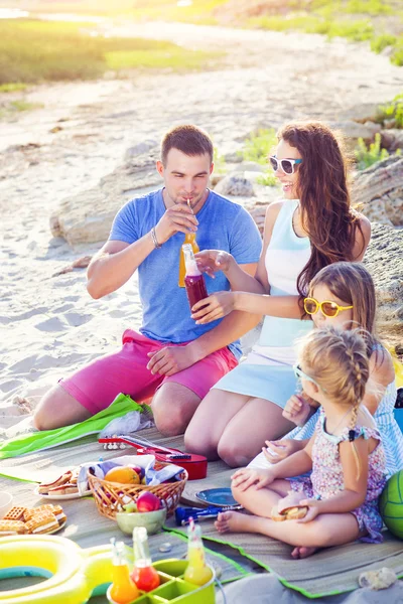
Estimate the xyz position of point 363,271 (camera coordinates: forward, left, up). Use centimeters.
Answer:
(348, -68, 13)

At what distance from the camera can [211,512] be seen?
11.3 feet

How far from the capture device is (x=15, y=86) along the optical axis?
937 inches

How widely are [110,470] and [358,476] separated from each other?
108 centimetres

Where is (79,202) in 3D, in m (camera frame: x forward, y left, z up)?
(8.77, 1.30, 1.06)

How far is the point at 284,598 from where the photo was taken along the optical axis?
2836 mm

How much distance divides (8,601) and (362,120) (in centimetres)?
1012

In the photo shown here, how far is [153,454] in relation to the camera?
3795 mm

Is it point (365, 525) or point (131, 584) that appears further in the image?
point (365, 525)

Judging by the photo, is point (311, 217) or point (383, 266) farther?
point (383, 266)

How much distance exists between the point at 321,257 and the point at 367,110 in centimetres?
851

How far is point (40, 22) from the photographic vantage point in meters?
46.2

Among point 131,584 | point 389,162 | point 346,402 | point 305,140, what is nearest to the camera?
point 131,584

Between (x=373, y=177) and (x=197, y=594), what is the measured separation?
5304mm

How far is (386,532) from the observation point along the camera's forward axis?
130 inches

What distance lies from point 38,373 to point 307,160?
7.84ft

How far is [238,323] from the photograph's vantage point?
449 cm

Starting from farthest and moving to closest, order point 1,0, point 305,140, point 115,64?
point 1,0, point 115,64, point 305,140

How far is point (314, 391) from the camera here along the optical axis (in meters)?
3.11

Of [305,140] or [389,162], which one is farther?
[389,162]

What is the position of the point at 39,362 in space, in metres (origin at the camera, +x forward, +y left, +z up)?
(5.54, 1.09, -0.41)

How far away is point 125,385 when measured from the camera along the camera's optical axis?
15.2 ft

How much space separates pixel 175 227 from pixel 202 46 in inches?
1350
